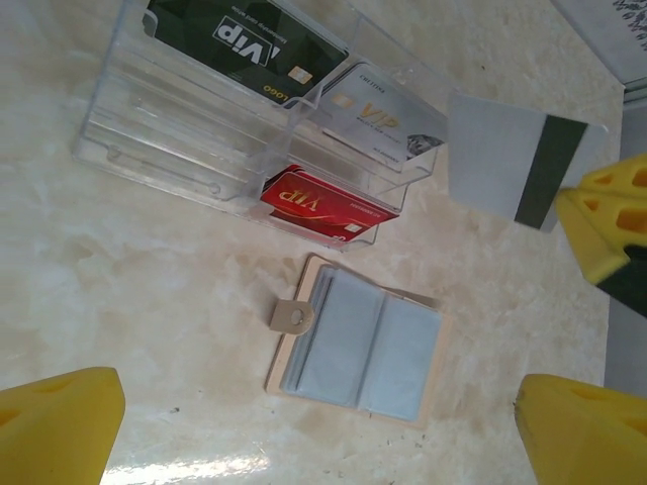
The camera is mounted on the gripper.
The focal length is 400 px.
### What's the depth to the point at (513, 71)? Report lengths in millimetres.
About 472 millimetres.

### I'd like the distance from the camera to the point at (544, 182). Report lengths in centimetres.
About 16.4 centimetres.

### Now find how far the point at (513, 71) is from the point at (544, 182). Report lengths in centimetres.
About 38.4 centimetres.

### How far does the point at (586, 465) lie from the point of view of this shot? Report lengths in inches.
About 2.8 inches.

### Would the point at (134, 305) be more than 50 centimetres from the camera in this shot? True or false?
False.

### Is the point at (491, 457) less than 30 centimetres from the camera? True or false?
False.

